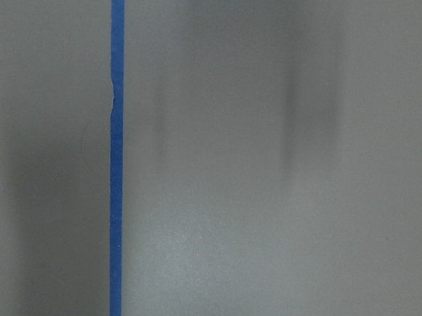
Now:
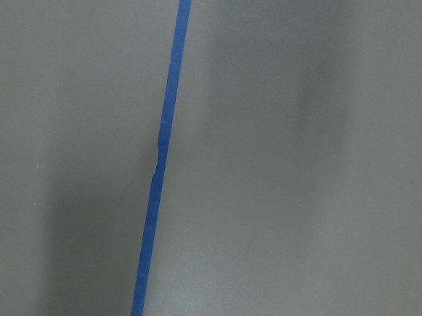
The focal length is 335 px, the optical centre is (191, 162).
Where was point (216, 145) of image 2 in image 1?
[176, 70]
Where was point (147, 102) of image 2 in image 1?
[92, 30]
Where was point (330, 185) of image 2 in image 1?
[304, 100]
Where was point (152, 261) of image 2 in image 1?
[123, 204]
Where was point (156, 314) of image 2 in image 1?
[136, 257]
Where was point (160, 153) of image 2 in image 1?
[115, 86]
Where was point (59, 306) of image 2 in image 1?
[34, 260]
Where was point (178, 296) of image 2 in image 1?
[156, 236]
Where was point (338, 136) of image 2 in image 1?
[309, 43]
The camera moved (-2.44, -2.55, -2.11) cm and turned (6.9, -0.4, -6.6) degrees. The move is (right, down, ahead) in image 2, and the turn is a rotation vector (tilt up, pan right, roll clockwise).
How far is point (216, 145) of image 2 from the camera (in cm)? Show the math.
Match in image 1: (176, 70)
Lens distortion: small
With the camera's turn undone = (176, 70) rotated by (-6.9, 0.4, 6.6) degrees = (187, 111)
Disparity in y = 111 − 145 = -34 px
Pixels from centre = 111 − 162 = -51 px
Depth = (focal length × move down − pixels from centre × move ahead) ÷ disparity = (335 × (-2.55) − (-51) × (-2.11)) ÷ (-34) = (-854.25 − 107.61) ÷ (-34) = -961.86 ÷ (-34) = 28.3 cm
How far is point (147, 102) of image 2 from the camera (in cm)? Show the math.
Match in image 1: (92, 30)
Lens distortion: small
With the camera's turn undone = (92, 30) rotated by (-6.9, 0.4, 6.6) degrees = (111, 65)
Disparity in y = 65 − 102 = -37 px
Pixels from centre = 65 − 162 = -97 px
Depth = (focal length × move down − pixels from centre × move ahead) ÷ disparity = (335 × (-2.55) − (-97) × (-2.11)) ÷ (-37) = (-854.25 − 204.67) ÷ (-37) = -1058.92 ÷ (-37) = 28.6 cm
